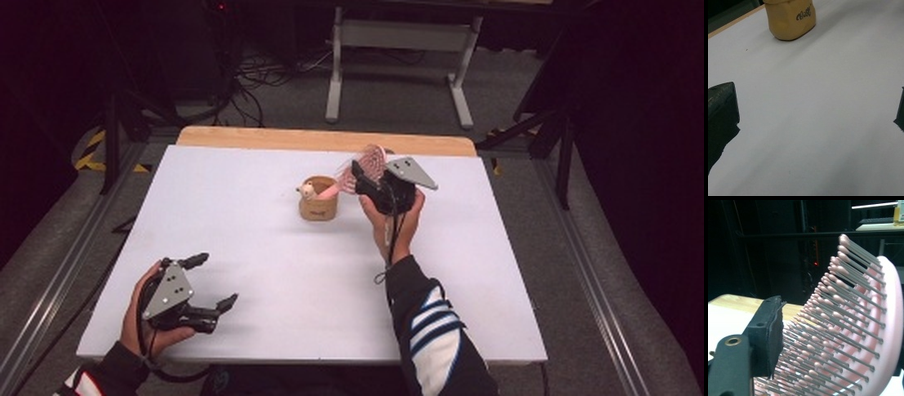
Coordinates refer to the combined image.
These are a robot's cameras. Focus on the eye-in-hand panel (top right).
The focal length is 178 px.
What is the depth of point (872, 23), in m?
0.282
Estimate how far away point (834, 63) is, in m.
0.230
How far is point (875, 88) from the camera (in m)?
0.184
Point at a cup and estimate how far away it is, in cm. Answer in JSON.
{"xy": [790, 16], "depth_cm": 26.9}
